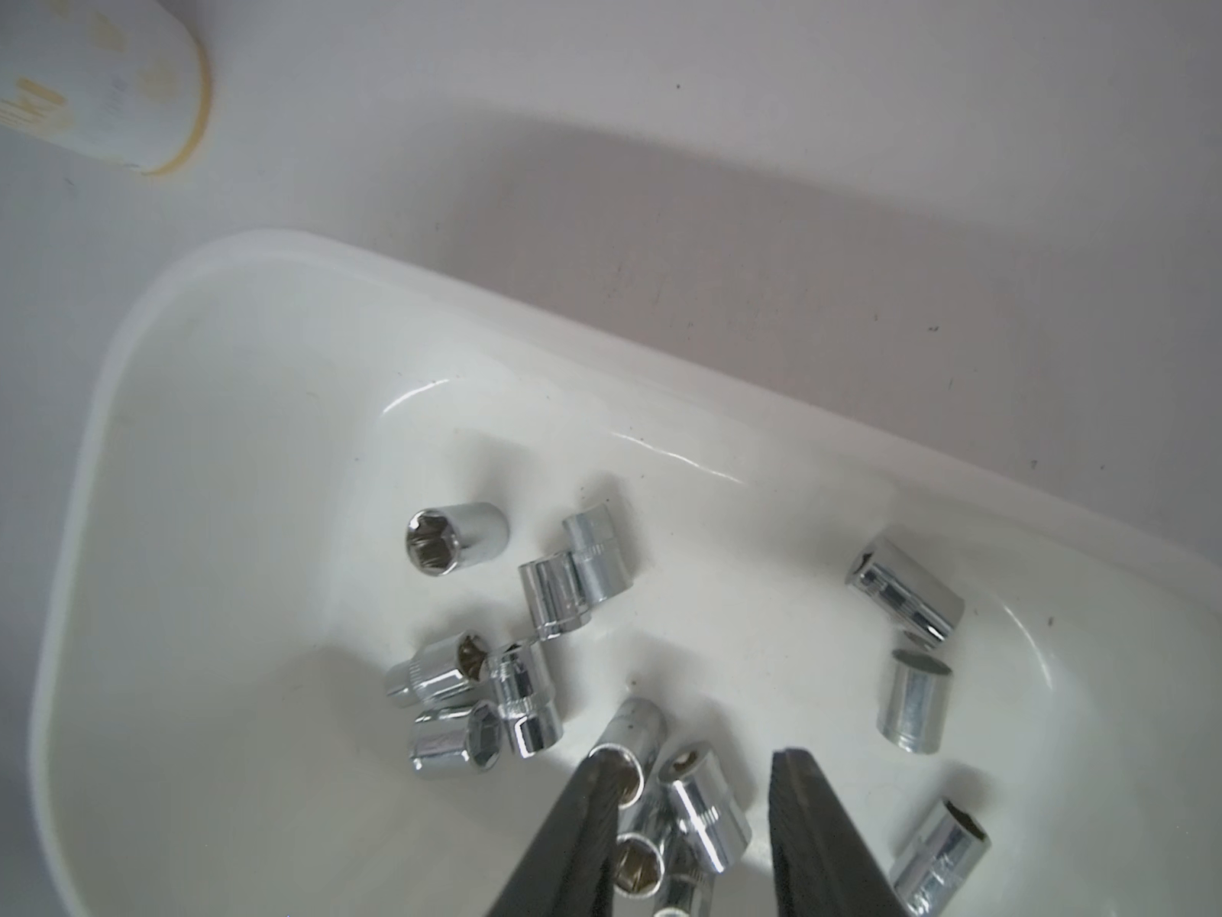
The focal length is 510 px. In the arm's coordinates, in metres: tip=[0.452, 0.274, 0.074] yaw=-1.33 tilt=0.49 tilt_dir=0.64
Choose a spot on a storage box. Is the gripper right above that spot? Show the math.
Storage box: pixel (128, 396)
Going straight down, the gripper lands at: (703, 658)
Offset right in the picture ≈ -0.125 m
Offset up in the picture ≈ 0.066 m
Picture right, in the arm's axes = (cos(yaw), sin(yaw)) = (cos(-1.33), sin(-1.33)) = (0.238, -0.971)
Picture up, in the arm's axes = (-sin(yaw), cos(yaw)) = (0.971, 0.238)
Move = offset right × picture right + offset up × picture up = -0.125 × (0.238, -0.971) + 0.066 × (0.971, 0.238) = (0.034, 0.137) m
Goal = tip + move = (0.452, 0.274) + (0.034, 0.137) = (0.486, 0.411) m
Length of the move = √(0.034² + 0.137²) = 0.141 m
Lined up (within 0.02 m)? 0.141 ≥ 0.02, so no
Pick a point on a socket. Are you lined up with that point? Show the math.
Socket: pixel (707, 809)
Going straight down, the gripper lands at: (703, 658)
Offset right in the picture ≈ 0.001 m
Offset up in the picture ≈ -0.036 m
Picture right, in the arm's axes = (cos(yaw), sin(yaw)) = (cos(-1.33), sin(-1.33)) = (0.238, -0.971)
Picture up, in the arm's axes = (-sin(yaw), cos(yaw)) = (0.971, 0.238)
Move = offset right × picture right + offset up × picture up = 0.001 × (0.238, -0.971) + (-0.036) × (0.971, 0.238) = (-0.035, -0.010) m
Goal = tip + move = (0.452, 0.274) + (-0.035, -0.010) = (0.417, 0.264) m
Length of the move = √((-0.035)² + (-0.010)²) = 0.036 m
Lined up (within 0.02 m)? 0.036 ≥ 0.02, so no
